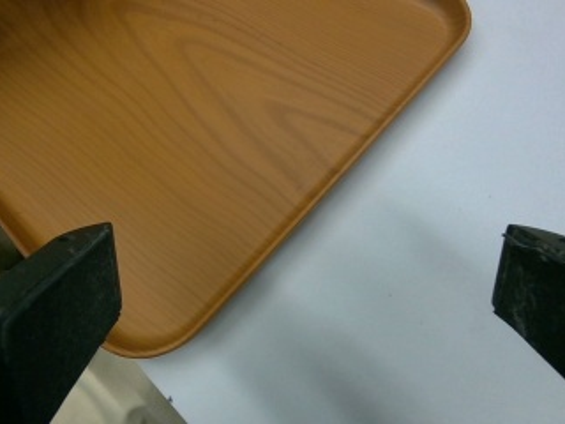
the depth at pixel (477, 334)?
It's roughly 16.7 centimeters from the lens.

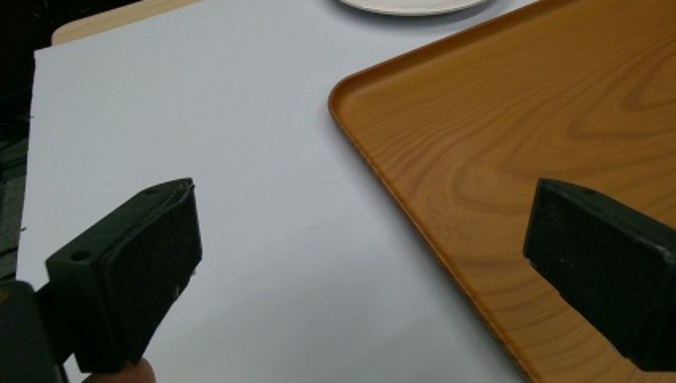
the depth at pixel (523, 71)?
It's roughly 26.9 centimeters from the lens.

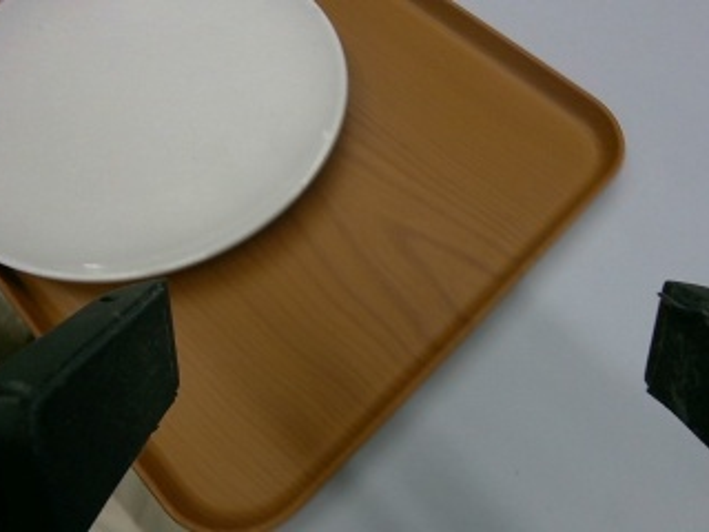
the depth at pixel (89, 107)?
It's roughly 25.4 centimeters from the lens.

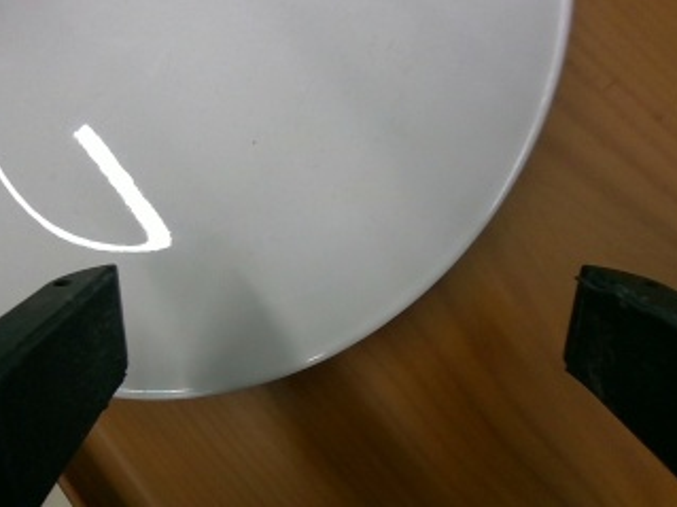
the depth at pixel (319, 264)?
It's roughly 11.7 centimeters from the lens.

